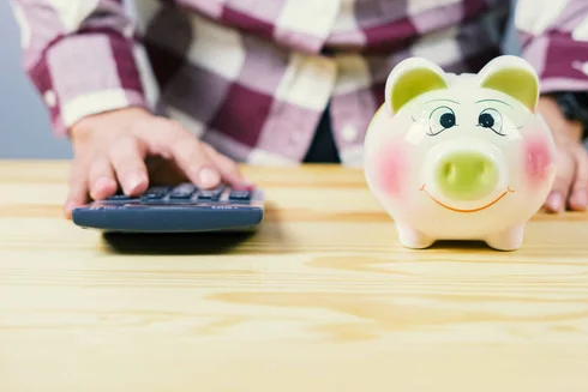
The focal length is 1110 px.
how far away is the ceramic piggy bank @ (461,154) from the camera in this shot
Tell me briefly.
Maybe 0.662 metres.
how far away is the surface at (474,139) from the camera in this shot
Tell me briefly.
Maybe 0.668 metres.
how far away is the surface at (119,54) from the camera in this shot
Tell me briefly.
Maybe 1.005 metres.
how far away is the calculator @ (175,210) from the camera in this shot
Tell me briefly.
Maybe 0.692 metres.
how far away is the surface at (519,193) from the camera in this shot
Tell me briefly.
Maybe 0.685 metres.
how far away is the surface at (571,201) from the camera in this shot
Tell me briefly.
Maybe 0.861 metres.
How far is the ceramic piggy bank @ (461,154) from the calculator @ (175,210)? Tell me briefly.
approx 0.182 metres
